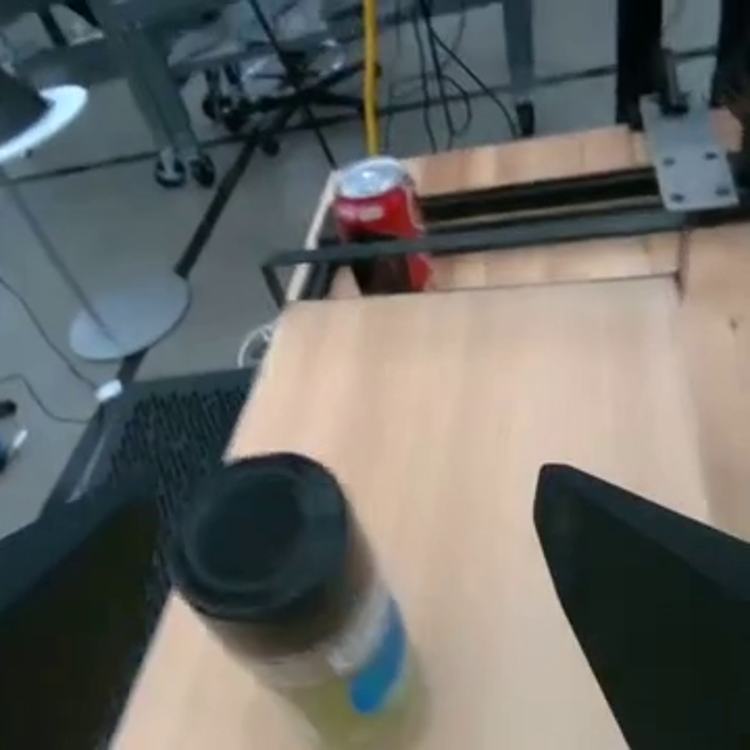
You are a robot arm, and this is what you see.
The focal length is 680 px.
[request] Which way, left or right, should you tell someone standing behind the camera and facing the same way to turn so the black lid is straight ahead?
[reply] Left.
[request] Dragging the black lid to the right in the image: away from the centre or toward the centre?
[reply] Toward the centre.
